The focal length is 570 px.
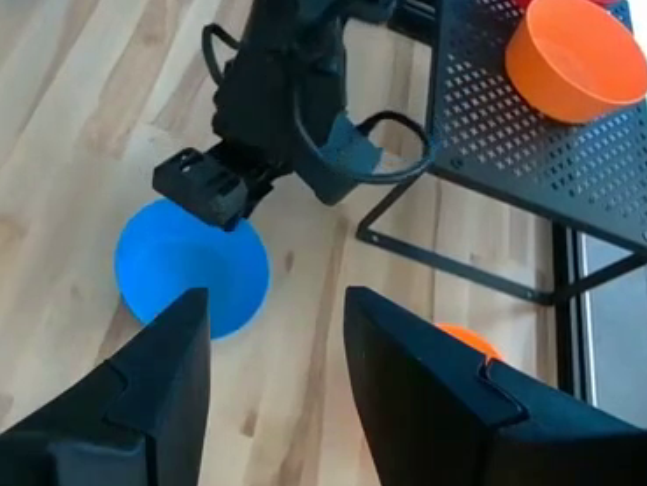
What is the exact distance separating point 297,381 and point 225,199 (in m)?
0.19

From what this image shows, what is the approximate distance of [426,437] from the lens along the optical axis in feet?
0.26

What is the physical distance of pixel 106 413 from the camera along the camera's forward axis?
0.06 m

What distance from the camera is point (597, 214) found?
19.11 inches

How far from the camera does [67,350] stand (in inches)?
15.97

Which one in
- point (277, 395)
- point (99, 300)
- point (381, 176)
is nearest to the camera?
point (381, 176)

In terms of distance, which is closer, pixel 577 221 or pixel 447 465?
pixel 447 465

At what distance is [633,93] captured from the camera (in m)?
0.50

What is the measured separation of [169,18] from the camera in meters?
0.58

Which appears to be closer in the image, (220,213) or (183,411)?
(183,411)

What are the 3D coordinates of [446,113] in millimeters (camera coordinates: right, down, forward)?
(95, -104, 472)

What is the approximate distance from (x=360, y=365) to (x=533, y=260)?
1.870 feet

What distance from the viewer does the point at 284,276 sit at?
506 mm

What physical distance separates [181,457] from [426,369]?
0.03m

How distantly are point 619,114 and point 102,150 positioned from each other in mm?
468

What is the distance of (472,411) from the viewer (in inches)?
2.67

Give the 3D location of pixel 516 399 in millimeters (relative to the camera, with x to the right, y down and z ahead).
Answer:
(22, 18, 70)

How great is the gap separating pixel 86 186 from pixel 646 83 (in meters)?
0.47

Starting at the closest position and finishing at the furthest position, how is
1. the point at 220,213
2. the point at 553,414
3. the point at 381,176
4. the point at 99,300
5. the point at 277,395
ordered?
the point at 553,414, the point at 220,213, the point at 381,176, the point at 99,300, the point at 277,395

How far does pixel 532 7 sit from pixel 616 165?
0.15 m

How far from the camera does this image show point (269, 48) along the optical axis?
0.29 m

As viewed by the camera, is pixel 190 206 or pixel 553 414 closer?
pixel 553 414

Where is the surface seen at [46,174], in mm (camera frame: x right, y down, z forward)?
(-235, -58, 453)
